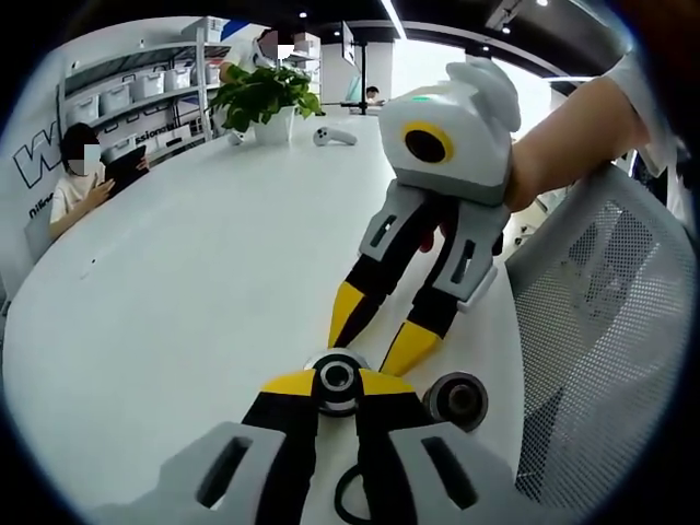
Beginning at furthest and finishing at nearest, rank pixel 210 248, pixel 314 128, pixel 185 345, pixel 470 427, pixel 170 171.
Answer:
pixel 314 128
pixel 170 171
pixel 210 248
pixel 185 345
pixel 470 427

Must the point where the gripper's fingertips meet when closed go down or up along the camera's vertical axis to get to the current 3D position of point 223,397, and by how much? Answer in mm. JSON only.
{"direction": "down", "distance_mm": 30}

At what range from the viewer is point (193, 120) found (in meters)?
1.753

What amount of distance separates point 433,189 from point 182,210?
1.288 feet

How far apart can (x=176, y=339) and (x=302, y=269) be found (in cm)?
13.5

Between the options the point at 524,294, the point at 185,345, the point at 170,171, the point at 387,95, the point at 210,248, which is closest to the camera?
the point at 185,345

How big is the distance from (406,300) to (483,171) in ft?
0.405

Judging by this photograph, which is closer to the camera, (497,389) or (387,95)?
(497,389)

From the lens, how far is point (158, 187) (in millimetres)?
445

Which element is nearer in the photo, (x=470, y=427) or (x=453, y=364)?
(x=470, y=427)

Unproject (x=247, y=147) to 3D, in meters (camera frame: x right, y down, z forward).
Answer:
(-0.337, -0.403, 0.660)

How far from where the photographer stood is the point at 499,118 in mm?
83

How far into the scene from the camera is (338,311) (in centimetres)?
15.1

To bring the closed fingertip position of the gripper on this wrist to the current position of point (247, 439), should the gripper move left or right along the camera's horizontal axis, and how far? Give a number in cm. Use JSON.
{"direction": "left", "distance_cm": 3.2}

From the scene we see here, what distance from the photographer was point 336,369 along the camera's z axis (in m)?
0.128

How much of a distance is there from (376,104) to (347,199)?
4.025 meters

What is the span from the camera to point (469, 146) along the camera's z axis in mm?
91

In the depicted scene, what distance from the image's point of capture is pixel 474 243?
0.390 feet

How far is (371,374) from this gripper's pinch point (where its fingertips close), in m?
0.015

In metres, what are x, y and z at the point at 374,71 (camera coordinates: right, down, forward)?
(0.590, -4.170, 3.650)

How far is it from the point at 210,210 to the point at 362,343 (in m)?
0.309

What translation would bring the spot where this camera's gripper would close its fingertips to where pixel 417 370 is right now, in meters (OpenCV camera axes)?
(0.045, 0.013, 0.027)

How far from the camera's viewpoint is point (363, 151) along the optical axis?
1.812 ft

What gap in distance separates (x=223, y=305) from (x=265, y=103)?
0.636 m

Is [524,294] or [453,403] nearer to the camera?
[453,403]

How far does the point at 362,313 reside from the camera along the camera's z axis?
150 millimetres

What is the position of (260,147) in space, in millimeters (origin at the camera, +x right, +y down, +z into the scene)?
(-277, -381, 637)
